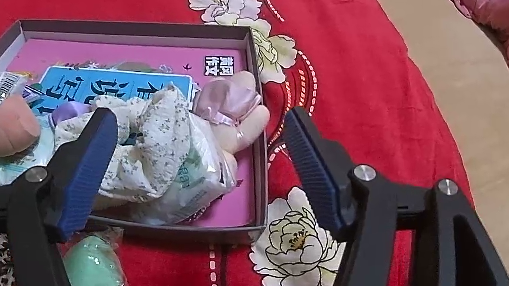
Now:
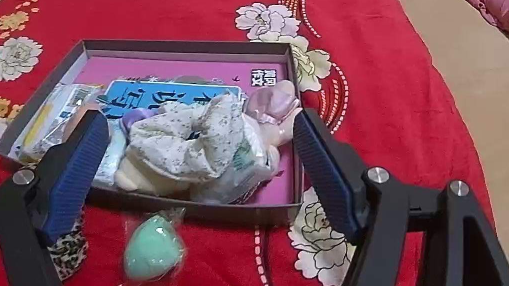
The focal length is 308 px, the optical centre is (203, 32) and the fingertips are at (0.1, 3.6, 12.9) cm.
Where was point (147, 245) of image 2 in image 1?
[81, 274]
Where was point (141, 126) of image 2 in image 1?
[67, 127]
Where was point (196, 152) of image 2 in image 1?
[131, 165]
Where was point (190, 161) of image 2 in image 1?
[123, 177]
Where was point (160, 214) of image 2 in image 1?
[95, 235]
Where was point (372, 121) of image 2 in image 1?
[344, 120]
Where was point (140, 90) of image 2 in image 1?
[78, 79]
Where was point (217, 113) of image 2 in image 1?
[157, 115]
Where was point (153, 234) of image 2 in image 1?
[87, 259]
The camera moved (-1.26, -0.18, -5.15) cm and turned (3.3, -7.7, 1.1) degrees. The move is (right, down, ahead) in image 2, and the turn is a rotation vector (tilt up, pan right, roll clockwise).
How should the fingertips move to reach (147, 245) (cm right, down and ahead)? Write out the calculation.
Same point in image 1: (81, 274)
Lens distortion: too large to triangulate
Estimated depth ≈ 17.8 cm
Right of the camera ≈ -3.9 cm
Down from the camera ≈ 15.2 cm
From the fingertips = (right, down, depth) - fingertips = (-3.9, 15.2, 17.8) - (0.1, 3.6, 12.9) = (-4.0, 11.6, 4.9) cm
Is that point where the fingertips would close? no
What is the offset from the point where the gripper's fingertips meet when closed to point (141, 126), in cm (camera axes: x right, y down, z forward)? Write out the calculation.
Same point in image 1: (67, 127)
Lens distortion: too large to triangulate
Estimated depth ≈ 24.2 cm
Right of the camera ≈ -5.1 cm
Down from the camera ≈ 7.8 cm
From the fingertips = (right, down, depth) - fingertips = (-5.1, 7.8, 24.2) - (0.1, 3.6, 12.9) = (-5.2, 4.2, 11.3) cm
Is that point where the fingertips would close? no
